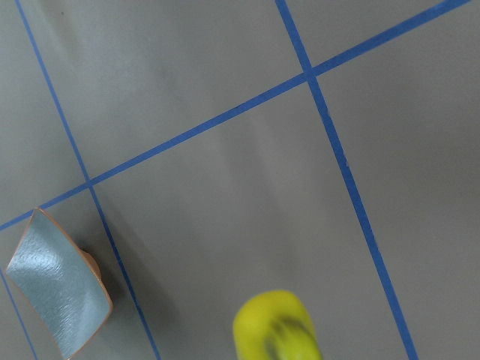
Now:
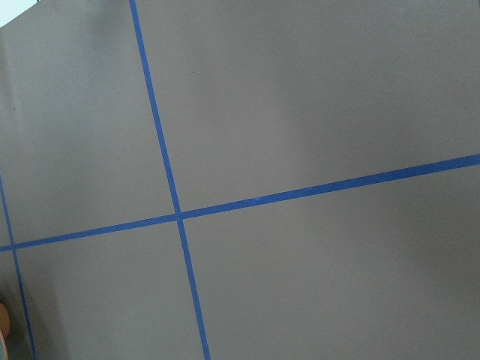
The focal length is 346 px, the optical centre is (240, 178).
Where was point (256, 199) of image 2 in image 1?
[432, 8]
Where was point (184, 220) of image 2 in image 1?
[317, 77]
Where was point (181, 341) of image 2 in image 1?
[332, 238]
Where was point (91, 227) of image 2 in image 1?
[185, 129]
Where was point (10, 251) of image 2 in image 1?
[87, 190]
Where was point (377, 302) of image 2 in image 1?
out of view
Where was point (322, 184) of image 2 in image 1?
out of view
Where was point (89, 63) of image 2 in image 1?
out of view
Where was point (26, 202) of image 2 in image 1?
[96, 125]
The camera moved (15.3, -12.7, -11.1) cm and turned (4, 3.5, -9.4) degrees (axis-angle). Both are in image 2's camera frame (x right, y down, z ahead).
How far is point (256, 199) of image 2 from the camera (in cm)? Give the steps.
Same point in image 1: (432, 8)
Lens distortion: small
Without the rotation = (432, 8) rotated by (-4, -3.5, 9.4) degrees = (422, 71)
Parallax in x = 422 − 256 = 166 px
Pixels from centre = 422 − 240 = 182 px
Depth = (focal length × move right − pixels from centre × move ahead) ÷ parallax = (346 × 15.3 − 182 × (-11.1)) ÷ 166 = (5293.8 − (-2020.2)) ÷ 166 = 7314 ÷ 166 = 44.1 cm
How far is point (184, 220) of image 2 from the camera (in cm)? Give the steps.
Same point in image 1: (317, 77)
Lens distortion: small
Without the rotation = (317, 77) rotated by (-4, -3.5, 9.4) degrees = (307, 115)
Parallax in x = 307 − 184 = 123 px
Pixels from centre = 307 − 240 = 67 px
Depth = (focal length × move right − pixels from centre × move ahead) ÷ parallax = (346 × 15.3 − 67 × (-11.1)) ÷ 123 = (5293.8 − (-743.7)) ÷ 123 = 6037.5 ÷ 123 = 49.1 cm
